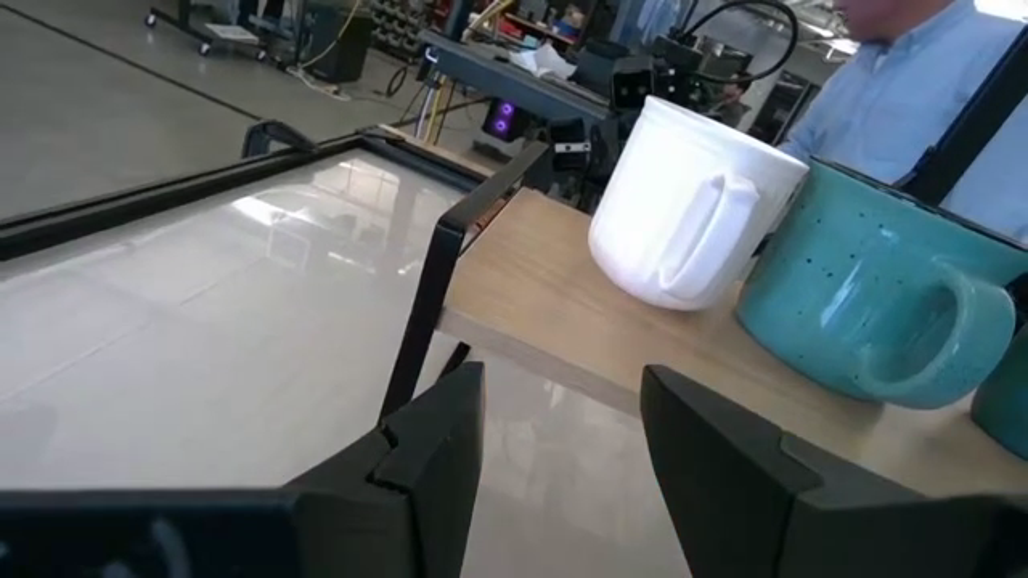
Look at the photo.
Input: Estimate the width of the handle at x=723, y=207: is it above 6 centimeters?
Output: no
Input: On screen, must the handle at x=723, y=207 move down or up to reach the teal mug at x=876, y=304?
Output: down
